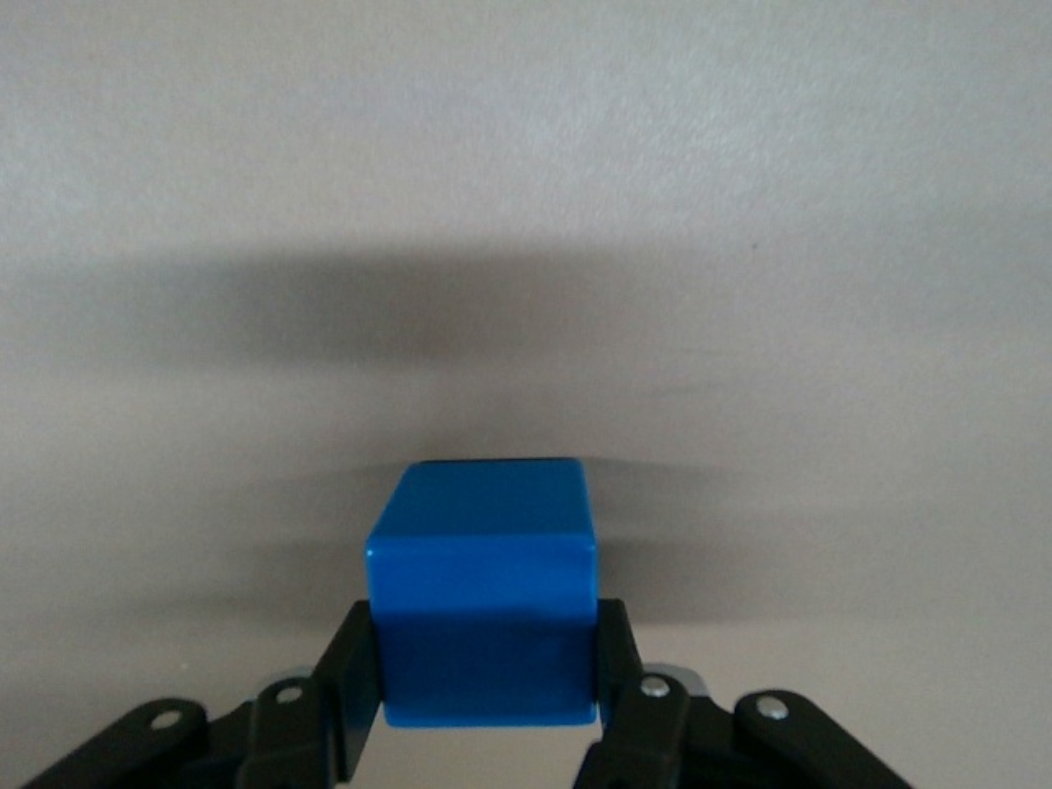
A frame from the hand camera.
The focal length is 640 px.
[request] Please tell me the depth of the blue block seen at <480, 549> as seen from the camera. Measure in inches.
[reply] Its depth is about 5.3 in.
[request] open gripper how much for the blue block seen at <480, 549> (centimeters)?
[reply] I'd put it at 4.9 cm.
